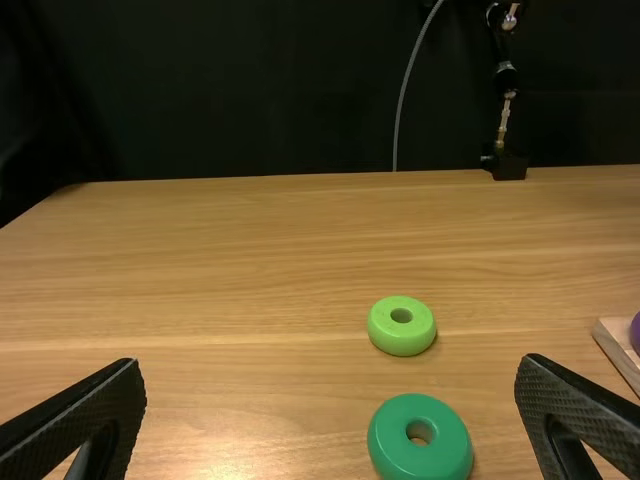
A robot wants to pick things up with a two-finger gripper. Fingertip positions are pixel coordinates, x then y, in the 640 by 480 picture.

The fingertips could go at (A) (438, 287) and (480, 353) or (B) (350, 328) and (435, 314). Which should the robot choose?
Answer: B

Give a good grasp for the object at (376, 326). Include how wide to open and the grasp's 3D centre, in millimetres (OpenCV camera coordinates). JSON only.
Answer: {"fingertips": [[354, 325], [448, 337]], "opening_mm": 72, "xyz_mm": [60, 73, 305]}

